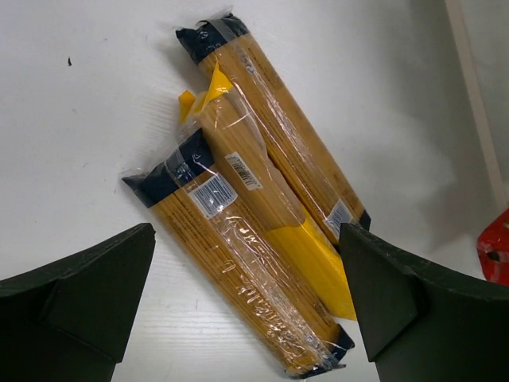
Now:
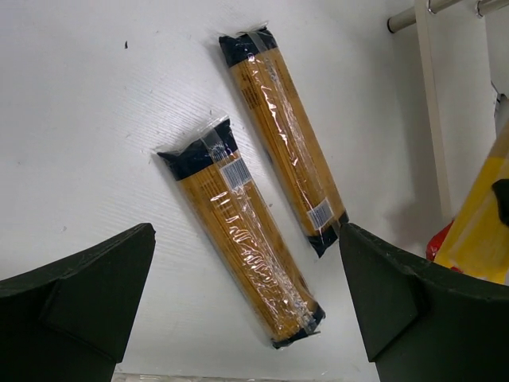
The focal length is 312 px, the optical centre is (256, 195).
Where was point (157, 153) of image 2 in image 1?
[122, 179]
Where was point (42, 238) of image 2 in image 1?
hidden
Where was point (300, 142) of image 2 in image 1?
[295, 139]
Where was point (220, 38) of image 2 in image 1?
[177, 32]
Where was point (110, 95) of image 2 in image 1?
[58, 123]
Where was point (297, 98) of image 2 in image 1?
[283, 88]
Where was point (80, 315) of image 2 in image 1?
on the gripper
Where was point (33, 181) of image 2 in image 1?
out of view
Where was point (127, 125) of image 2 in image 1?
[82, 153]
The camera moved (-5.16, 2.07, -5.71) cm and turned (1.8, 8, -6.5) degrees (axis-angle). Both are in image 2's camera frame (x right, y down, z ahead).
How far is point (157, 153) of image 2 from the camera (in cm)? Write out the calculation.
Same point in image 1: (122, 179)
Lens distortion: small
With the camera's turn undone = (122, 179) rotated by (-1.8, -8, 6.5) degrees = (70, 169)
Parallax in x = 70 - 157 = -87 px
Pixels from centre = 70 - 256 = -186 px
Depth = (focal length × move right - pixels from centre × move ahead) / parallax = (312 × (-5.16) - (-186) × (-5.71)) / (-87) = (-1609.92 - 1062.06) / (-87) = -2671.98 / (-87) = 30.7 cm
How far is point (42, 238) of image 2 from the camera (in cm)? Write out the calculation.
Same point in image 1: hidden, so can't triangulate
Depth by eye ≈ 25.5 cm
